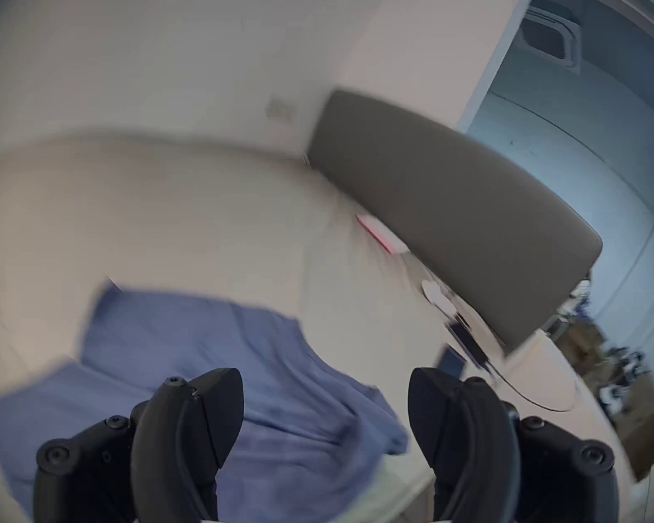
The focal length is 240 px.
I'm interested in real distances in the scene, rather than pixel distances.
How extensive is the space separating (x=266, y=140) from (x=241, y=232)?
2.821 ft

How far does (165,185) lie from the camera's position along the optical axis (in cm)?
63.0

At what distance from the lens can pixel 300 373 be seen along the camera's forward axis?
1.084ft

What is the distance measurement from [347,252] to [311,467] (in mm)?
572

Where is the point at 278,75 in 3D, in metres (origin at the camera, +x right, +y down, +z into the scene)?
(-0.249, -0.966, 0.958)

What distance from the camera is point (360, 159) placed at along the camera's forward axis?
1.04 meters

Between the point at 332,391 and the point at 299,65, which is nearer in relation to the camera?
the point at 332,391

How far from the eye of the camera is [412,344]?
0.49m

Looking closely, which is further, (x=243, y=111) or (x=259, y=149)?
(x=259, y=149)

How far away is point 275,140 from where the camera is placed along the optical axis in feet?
4.00

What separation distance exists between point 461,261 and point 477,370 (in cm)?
38.5

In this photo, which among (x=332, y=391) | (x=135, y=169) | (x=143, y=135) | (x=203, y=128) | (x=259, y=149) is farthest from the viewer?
(x=259, y=149)

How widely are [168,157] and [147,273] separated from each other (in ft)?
2.36

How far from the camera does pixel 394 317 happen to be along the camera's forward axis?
1.801 feet

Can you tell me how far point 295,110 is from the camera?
115.3 centimetres

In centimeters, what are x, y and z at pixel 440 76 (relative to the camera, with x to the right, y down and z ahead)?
(48.2, -79.2, 72.6)

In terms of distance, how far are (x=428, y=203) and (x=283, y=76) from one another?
97.9cm

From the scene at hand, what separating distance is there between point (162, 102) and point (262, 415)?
1240 millimetres

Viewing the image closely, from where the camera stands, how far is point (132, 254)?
0.38m

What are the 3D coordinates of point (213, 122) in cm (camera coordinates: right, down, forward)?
(-56.1, -69.6, 95.8)

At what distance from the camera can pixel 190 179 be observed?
2.353 feet

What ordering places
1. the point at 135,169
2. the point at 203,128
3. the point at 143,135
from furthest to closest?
1. the point at 203,128
2. the point at 143,135
3. the point at 135,169

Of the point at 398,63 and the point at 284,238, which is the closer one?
the point at 284,238
